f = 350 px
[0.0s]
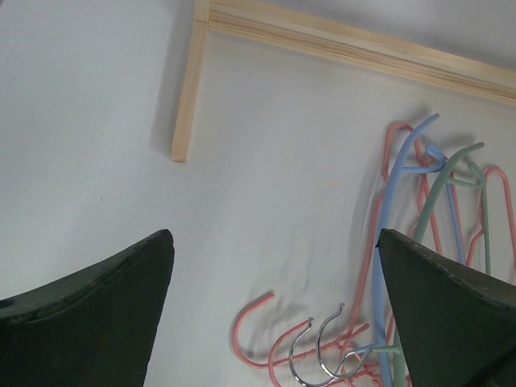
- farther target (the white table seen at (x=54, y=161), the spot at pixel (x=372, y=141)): spot at pixel (x=372, y=141)
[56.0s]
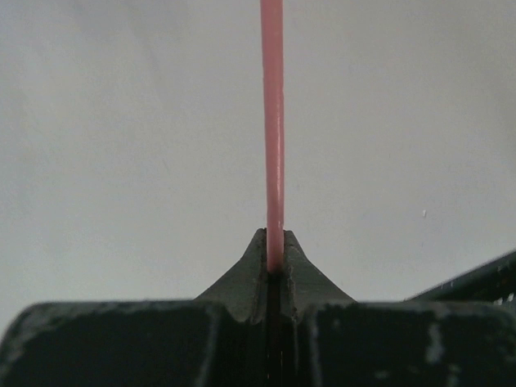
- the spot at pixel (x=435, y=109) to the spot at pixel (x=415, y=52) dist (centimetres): 5.0
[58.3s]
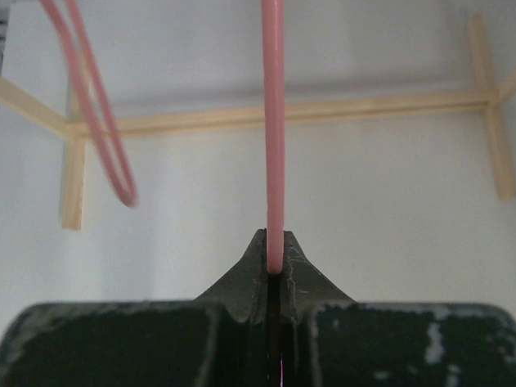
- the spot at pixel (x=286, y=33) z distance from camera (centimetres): 53.9
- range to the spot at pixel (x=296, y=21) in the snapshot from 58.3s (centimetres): 54.1
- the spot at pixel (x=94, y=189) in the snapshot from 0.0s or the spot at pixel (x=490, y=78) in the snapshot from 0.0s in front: spot at pixel (x=94, y=189) in the snapshot from 0.0s
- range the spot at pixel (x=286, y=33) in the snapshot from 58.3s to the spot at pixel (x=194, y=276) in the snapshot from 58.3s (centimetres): 38.6
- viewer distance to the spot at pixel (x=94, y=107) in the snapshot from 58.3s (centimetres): 55.0
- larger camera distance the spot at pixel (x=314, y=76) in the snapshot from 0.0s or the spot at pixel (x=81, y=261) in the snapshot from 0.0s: spot at pixel (x=314, y=76) in the snapshot from 0.0s
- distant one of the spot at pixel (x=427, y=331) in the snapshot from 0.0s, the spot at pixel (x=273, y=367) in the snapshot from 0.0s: spot at pixel (x=273, y=367) in the snapshot from 0.0s
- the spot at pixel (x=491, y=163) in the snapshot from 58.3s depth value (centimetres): 46.3
